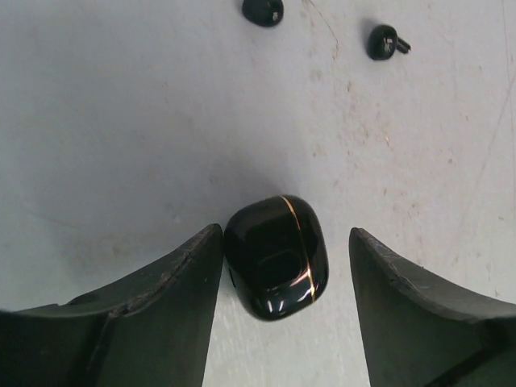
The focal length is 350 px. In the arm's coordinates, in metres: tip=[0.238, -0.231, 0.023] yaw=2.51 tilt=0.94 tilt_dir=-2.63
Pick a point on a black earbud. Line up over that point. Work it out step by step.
Black earbud: pixel (385, 42)
Where the gripper would land: (281, 235)
Gap right in the image ≈ 0.066 m
Gap up in the image ≈ 0.094 m
Image right, in the arm's axes = (cos(yaw), sin(yaw)) = (cos(2.51), sin(2.51)) = (-0.807, 0.590)
Image up, in the arm's axes = (-sin(yaw), cos(yaw)) = (-0.590, -0.807)
Move = gap right × image right + gap up × image up = 0.066 × (-0.807, 0.590) + 0.094 × (-0.590, -0.807) = (-0.109, -0.037) m
New position = tip + move = (0.238, -0.231) + (-0.109, -0.037) = (0.129, -0.268) m
Length of the move = √((-0.109)² + (-0.037)²) = 0.115 m
Already lined up (within 0.02 m)? 0.115 ≥ 0.02, so no
